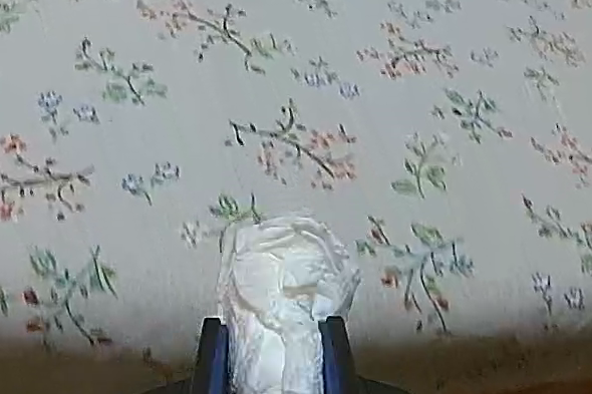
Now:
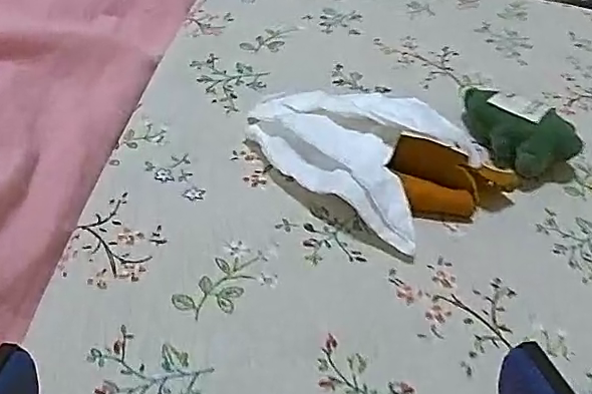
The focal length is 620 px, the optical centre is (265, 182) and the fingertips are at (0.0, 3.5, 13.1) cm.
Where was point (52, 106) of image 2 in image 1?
out of view
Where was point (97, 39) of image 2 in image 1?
out of view
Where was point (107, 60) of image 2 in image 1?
out of view
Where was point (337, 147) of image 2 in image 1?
out of view
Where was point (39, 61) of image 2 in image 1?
out of view
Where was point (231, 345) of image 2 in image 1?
[7, 51]
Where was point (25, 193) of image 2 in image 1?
out of view
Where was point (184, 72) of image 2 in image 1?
out of view
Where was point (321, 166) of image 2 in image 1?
out of view
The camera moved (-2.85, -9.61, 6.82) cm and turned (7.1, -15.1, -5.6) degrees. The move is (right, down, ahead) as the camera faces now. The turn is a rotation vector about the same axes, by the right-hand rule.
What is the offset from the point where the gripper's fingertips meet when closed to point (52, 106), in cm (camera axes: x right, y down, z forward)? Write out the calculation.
Match in image 1: out of view, so can't triangulate
Depth by eye ≈ 30.4 cm
Right of the camera ≈ -10.9 cm
Down from the camera ≈ -3.9 cm
Offset = (right, down, depth) − fingertips = (-10.9, -3.9, 30.4) − (0.0, 3.5, 13.1) = (-10.9, -7.4, 17.3) cm
Would the fingertips close on that exact spot? no
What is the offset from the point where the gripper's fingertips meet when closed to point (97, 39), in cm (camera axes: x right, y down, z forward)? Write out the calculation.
Match in image 1: out of view, so can't triangulate
Depth by eye ≈ 35.0 cm
Right of the camera ≈ -9.9 cm
Down from the camera ≈ -8.5 cm
Offset = (right, down, depth) − fingertips = (-9.9, -8.5, 35.0) − (0.0, 3.5, 13.1) = (-9.9, -12.0, 21.9) cm
Would the fingertips close on that exact spot? no
